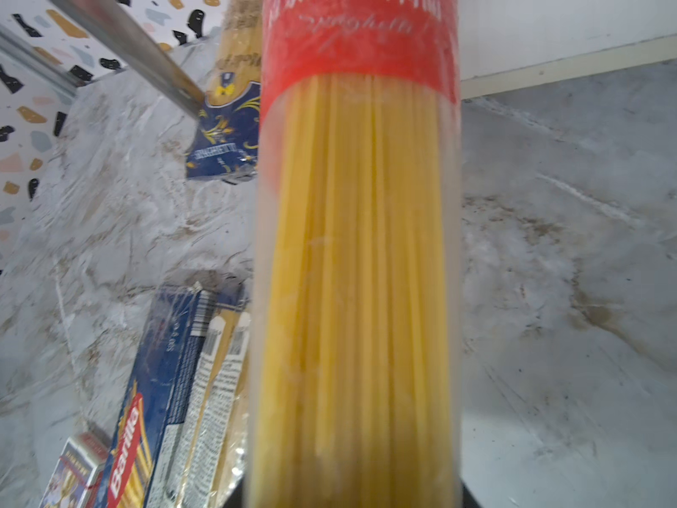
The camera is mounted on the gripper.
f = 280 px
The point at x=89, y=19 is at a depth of 195 mm.
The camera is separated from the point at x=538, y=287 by 190 mm.
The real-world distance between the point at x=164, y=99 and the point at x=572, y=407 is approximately 602 mm.
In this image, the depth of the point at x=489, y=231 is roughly 213 mm.
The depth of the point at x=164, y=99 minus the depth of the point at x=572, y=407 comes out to 298 mm.
